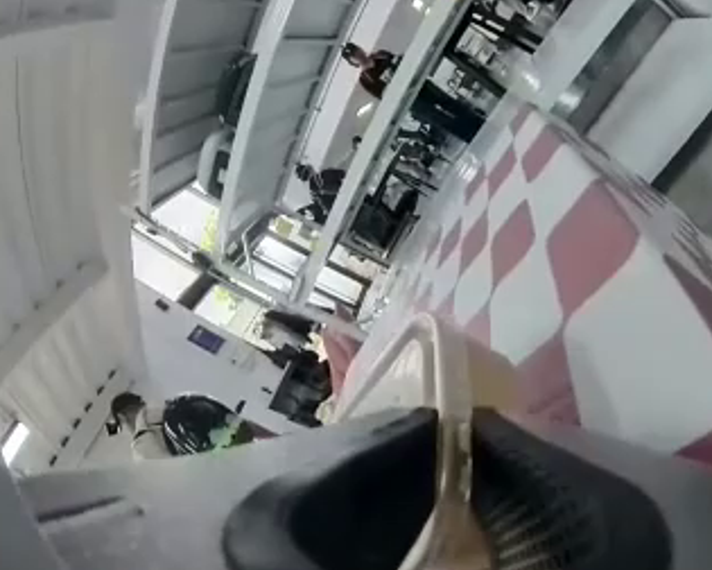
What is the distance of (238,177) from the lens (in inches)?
49.06

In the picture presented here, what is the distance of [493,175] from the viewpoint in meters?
0.426

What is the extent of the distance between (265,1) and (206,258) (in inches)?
44.51

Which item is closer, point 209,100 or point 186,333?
point 209,100

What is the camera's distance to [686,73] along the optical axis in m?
0.606

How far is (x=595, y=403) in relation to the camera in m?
0.122

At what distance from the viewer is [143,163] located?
1.280 m

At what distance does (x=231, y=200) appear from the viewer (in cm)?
130.4

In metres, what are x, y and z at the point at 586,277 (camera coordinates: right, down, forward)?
(0.127, -0.002, 0.161)

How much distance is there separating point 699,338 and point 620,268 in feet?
0.205

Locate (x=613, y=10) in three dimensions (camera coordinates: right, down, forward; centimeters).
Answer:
(60.7, -69.9, 52.3)

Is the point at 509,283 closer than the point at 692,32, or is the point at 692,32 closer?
the point at 509,283

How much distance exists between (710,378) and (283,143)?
1671mm

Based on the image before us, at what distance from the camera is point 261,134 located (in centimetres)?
121.9

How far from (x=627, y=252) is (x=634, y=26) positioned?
150.0 centimetres

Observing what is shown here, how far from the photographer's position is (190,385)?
4.200 meters

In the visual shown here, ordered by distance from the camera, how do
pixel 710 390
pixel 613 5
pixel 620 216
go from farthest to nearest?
1. pixel 613 5
2. pixel 620 216
3. pixel 710 390

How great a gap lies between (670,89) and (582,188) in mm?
1094

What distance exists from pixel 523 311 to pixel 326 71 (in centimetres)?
154.6

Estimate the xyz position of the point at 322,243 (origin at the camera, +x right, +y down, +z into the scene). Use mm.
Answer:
(-133, -159, 1343)

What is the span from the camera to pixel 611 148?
0.902 m

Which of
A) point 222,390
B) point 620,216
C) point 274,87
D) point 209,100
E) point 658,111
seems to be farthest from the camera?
point 222,390
